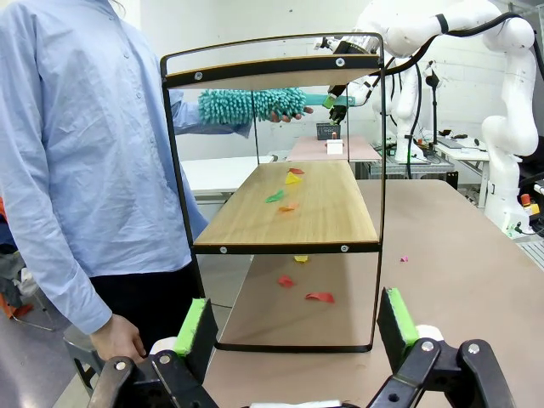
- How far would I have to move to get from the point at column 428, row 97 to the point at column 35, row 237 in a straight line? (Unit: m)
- Somewhere around 2.753 meters.
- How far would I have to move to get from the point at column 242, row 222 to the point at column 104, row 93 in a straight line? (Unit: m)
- Somewhere around 0.301 meters.
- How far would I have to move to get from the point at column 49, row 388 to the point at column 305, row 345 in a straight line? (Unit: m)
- Somewhere around 1.633 meters.
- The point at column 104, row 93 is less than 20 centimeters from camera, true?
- no
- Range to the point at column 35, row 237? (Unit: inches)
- 12.4 inches.
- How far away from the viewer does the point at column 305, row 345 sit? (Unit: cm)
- Roughly 37.6 centimeters.
